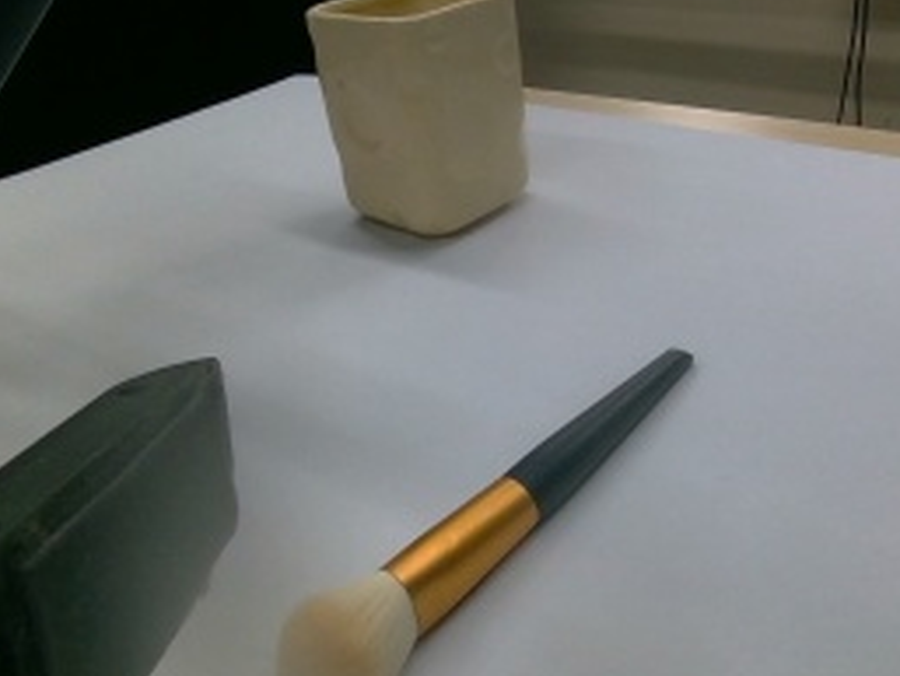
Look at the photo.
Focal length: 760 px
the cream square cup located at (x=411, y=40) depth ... 32.9 cm
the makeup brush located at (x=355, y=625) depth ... 17.1 cm
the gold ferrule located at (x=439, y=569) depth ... 19.3 cm
